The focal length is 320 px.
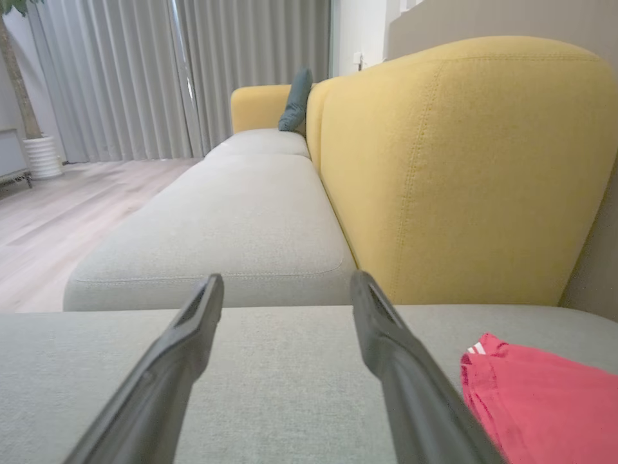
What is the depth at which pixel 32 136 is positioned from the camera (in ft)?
9.06

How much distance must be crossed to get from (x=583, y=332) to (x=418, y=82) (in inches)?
14.40

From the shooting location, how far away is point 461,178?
43.1 centimetres

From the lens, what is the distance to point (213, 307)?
0.306ft

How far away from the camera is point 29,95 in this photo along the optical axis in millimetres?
2935

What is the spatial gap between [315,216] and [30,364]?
581 mm

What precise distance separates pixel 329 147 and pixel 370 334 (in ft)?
3.60

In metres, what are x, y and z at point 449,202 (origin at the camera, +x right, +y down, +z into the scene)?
(0.188, -0.038, 0.444)

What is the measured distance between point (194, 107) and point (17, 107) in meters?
1.65

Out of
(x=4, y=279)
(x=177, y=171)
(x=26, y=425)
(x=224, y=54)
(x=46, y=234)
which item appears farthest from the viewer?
(x=224, y=54)

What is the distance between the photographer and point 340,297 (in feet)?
1.85

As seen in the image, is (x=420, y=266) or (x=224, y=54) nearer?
(x=420, y=266)

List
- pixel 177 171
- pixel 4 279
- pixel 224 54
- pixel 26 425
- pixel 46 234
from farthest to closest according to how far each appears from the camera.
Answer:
pixel 224 54
pixel 177 171
pixel 46 234
pixel 4 279
pixel 26 425

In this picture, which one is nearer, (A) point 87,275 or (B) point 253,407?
(B) point 253,407

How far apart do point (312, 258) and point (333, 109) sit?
70.0 centimetres

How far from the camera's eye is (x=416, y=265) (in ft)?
1.60

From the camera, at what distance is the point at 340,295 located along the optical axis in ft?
1.85

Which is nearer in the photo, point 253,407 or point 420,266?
point 253,407

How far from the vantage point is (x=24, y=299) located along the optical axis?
3.366 ft

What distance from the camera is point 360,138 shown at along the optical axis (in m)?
0.65

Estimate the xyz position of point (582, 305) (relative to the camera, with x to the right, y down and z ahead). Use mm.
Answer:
(424, 114, 503)

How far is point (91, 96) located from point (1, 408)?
4.04 metres

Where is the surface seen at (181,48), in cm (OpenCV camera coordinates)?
(-128.2, -184.8, 321.5)
